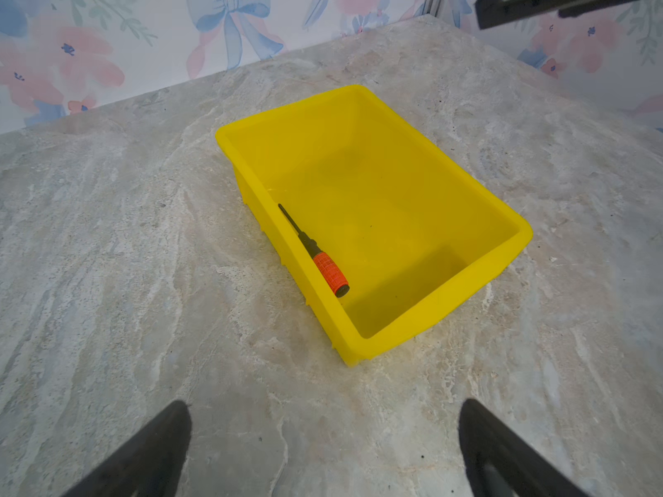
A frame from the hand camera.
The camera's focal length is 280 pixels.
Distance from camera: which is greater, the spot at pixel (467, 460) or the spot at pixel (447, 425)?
the spot at pixel (447, 425)
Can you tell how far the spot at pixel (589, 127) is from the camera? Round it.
44 centimeters
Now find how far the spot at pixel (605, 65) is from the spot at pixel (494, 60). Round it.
20 centimeters
